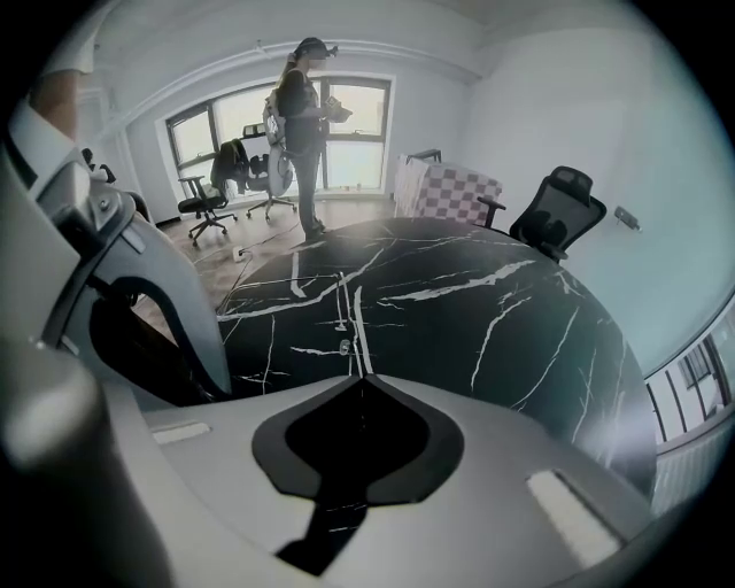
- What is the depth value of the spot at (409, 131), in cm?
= 193.3
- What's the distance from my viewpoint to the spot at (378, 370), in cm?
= 14.4
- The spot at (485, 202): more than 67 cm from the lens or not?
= Yes.
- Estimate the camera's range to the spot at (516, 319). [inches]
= 7.3
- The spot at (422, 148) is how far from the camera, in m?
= 2.091
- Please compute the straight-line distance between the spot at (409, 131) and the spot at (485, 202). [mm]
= 1948
